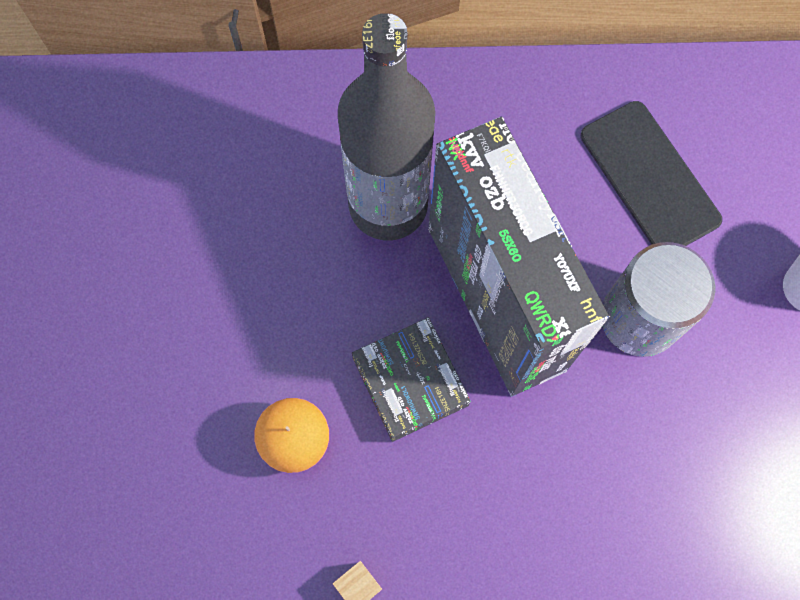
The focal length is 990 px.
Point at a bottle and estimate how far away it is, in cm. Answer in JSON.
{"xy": [386, 136], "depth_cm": 74.0}
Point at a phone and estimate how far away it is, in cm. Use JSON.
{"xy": [650, 176], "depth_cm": 94.6}
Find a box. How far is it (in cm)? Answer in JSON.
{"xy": [410, 379], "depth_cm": 87.0}
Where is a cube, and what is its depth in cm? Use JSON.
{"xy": [357, 584], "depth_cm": 82.1}
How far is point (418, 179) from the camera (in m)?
0.822
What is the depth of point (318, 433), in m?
0.835
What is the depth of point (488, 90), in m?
0.980
